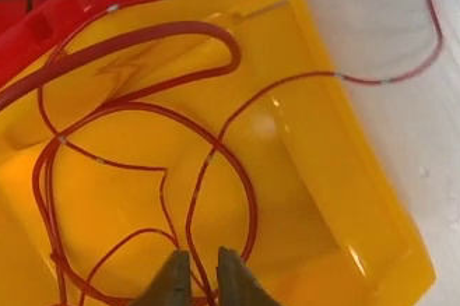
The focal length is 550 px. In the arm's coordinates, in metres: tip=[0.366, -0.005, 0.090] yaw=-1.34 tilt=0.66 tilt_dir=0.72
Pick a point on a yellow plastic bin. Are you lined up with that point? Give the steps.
Yellow plastic bin: pixel (313, 168)
Going straight down, the gripper lands at: (269, 187)
Offset right in the picture ~ 0.022 m
Offset up in the picture ~ 0.019 m
Picture right, in the arm's axes = (cos(yaw), sin(yaw)) = (cos(-1.34), sin(-1.34)) = (0.229, -0.973)
Picture up, in the arm's axes = (-sin(yaw), cos(yaw)) = (0.973, 0.229)
Move = offset right * picture right + offset up * picture up = 0.022 * (0.229, -0.973) + 0.019 * (0.973, 0.229) = (0.024, -0.017) m
New position = tip + move = (0.366, -0.005) + (0.024, -0.017) = (0.390, -0.022) m
Distance to move = sqrt(0.024**2 + (-0.017)**2) = 0.029 m
Lined up (within 0.02 m)? 0.029 >= 0.02, so no
